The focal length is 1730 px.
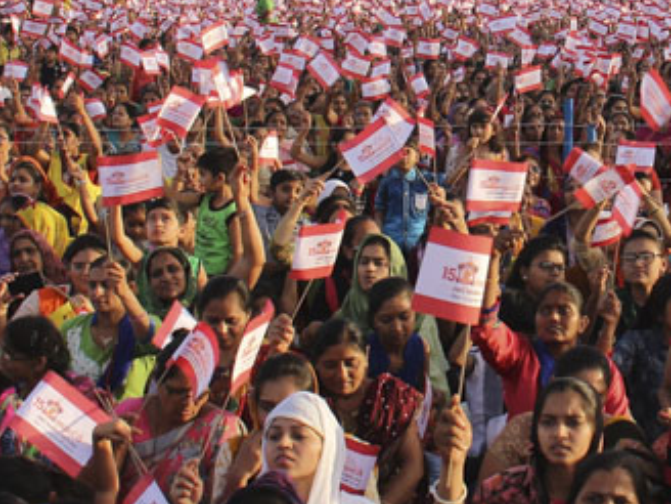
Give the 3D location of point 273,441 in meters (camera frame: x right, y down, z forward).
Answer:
(-0.15, 0.47, 4.38)

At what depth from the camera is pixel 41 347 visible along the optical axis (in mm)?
5863

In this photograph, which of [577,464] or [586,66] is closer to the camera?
[577,464]

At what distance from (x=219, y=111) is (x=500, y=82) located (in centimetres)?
388

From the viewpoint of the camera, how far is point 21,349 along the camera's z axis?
230 inches

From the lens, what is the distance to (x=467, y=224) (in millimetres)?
7796

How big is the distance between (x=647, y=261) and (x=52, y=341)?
2290 mm

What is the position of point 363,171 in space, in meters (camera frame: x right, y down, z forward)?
(0.14, -0.41, 8.84)

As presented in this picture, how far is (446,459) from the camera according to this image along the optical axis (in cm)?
415

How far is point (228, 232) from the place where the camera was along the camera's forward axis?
324 inches

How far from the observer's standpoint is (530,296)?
262 inches

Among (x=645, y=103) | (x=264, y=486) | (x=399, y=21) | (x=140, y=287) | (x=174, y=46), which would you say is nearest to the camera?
(x=264, y=486)

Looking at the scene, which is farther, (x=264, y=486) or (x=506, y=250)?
(x=506, y=250)

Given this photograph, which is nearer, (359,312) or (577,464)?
(577,464)

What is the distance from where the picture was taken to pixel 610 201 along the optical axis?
26.1 feet

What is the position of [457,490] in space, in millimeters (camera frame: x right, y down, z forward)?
(286, 556, 4095)

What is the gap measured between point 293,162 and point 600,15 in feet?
50.0

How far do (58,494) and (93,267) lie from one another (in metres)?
1.77

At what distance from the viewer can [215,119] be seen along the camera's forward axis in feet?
41.1

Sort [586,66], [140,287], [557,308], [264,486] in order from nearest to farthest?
[264,486]
[557,308]
[140,287]
[586,66]

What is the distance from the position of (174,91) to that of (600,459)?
738 cm

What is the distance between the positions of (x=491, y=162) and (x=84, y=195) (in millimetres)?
2253

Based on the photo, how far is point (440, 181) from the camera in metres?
12.2
